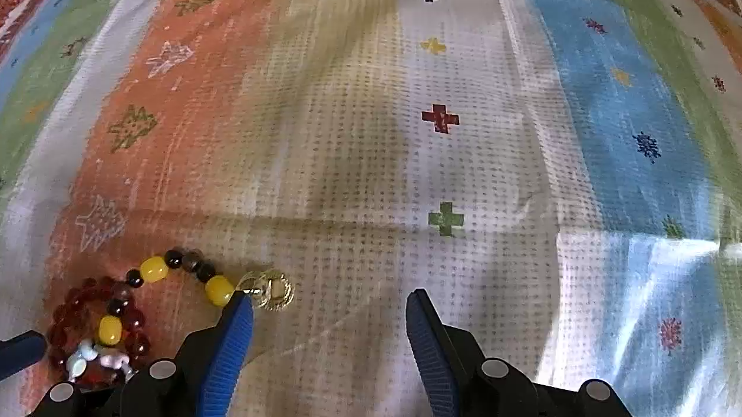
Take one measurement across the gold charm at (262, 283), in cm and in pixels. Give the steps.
Physical size ≈ 2.3 cm
Endpoints: (249, 271), (286, 305)
Apparent size = √((286 - 249)² + (305 - 271)²) = 50 px
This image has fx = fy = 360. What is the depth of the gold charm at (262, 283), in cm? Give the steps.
Distance = focal length × physical size / apparent size = 360 × 2.3 / 50 = 16.6 cm
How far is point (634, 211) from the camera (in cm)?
14.8
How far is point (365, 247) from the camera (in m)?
0.161
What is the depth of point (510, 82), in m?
0.188
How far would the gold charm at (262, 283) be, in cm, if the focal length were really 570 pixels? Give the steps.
Distance = focal length × physical size / apparent size = 570 × 2.3 / 50 = 26.2 cm
